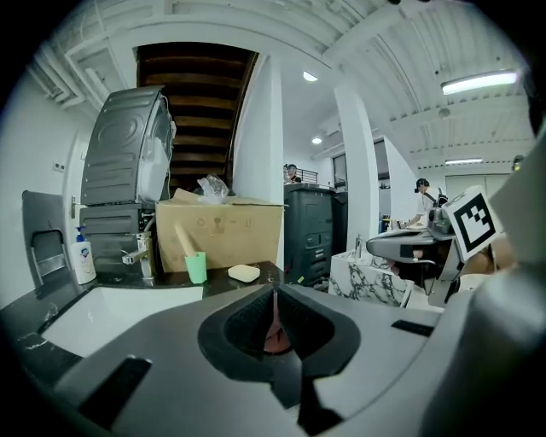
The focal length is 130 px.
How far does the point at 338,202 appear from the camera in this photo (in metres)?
1.449

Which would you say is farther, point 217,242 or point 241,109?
point 241,109

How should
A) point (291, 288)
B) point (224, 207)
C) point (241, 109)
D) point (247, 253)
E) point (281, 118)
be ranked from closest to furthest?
point (291, 288)
point (224, 207)
point (247, 253)
point (281, 118)
point (241, 109)

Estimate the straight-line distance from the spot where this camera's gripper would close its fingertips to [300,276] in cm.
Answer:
106.1

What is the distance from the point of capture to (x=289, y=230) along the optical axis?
1.100m

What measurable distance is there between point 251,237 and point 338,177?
27.435 feet

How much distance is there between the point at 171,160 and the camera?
1587mm

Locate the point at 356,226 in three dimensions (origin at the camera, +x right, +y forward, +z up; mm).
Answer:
(786, 1135, -72)

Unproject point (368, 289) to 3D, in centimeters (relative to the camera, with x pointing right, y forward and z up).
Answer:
(48.6, 53.5, -36.7)

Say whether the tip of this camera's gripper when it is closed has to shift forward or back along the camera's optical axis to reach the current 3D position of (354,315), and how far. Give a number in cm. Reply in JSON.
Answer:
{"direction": "back", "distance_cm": 5.6}

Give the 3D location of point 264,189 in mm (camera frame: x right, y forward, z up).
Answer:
(-79, 902, 214)

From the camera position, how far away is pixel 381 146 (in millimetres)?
4745

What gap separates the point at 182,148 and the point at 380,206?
731.7 centimetres

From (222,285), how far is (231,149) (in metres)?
2.018

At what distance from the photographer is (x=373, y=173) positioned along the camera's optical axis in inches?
40.06

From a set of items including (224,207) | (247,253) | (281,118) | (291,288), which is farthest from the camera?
(281,118)

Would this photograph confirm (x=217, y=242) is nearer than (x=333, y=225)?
Yes

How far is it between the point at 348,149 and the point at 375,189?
49.7 cm

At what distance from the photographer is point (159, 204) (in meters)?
0.377

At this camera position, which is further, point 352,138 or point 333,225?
point 333,225

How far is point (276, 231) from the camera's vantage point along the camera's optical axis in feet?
1.954

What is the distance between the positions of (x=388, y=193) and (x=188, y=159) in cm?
725.2

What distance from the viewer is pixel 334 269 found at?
750 millimetres

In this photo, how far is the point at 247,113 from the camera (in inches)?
50.91

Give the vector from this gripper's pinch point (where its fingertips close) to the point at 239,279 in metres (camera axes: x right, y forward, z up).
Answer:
(-0.127, 0.288, -0.147)

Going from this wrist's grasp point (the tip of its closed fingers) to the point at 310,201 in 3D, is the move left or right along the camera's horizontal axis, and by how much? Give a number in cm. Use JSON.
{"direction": "right", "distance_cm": 30.2}

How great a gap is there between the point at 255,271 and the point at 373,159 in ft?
4.671
